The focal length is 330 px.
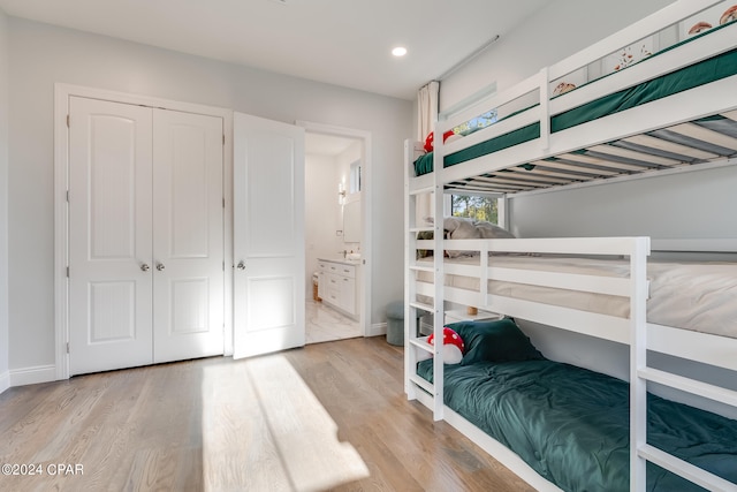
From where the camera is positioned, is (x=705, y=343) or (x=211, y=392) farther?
(x=211, y=392)

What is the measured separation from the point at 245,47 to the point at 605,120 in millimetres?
2936

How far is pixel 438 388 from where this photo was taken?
2.03 metres

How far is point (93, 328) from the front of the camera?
276 cm

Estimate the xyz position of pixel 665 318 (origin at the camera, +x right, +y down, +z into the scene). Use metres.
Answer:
(0.95, 0.23, 1.07)

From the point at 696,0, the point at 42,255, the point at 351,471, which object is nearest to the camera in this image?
the point at 696,0

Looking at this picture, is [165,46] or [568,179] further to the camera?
[165,46]

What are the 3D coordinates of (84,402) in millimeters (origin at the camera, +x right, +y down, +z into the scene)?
(-1923, 1061, 2264)

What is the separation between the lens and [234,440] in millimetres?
1822

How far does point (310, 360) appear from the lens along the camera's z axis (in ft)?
10.1

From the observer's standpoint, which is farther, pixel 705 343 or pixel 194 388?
pixel 194 388

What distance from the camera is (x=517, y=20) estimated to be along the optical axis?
2.59 m

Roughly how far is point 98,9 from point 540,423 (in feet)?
12.7

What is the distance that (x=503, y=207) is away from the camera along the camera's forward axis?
2.88 metres

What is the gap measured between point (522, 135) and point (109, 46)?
3.36 meters

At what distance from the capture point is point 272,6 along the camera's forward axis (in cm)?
242

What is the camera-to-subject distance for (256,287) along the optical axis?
10.4ft

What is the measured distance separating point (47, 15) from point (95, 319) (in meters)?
2.36

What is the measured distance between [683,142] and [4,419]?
3.85 metres

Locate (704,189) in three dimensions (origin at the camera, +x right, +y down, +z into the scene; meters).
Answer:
(1.72, -0.29, 1.71)

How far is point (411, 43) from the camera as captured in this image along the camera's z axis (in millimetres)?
2889

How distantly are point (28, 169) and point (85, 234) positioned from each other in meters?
0.61

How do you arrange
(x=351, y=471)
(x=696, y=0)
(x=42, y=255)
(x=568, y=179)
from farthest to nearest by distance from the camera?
(x=42, y=255), (x=568, y=179), (x=351, y=471), (x=696, y=0)
